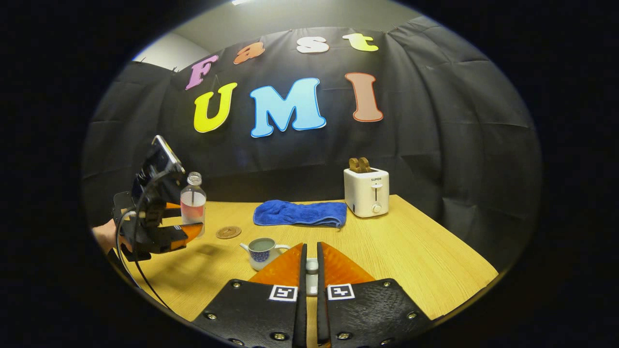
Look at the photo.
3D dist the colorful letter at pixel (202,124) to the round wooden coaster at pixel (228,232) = 0.69 meters
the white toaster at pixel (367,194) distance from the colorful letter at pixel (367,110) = 0.45 meters
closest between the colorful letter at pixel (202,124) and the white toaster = the white toaster
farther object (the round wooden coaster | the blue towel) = the blue towel
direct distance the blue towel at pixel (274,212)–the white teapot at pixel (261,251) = 0.30 meters
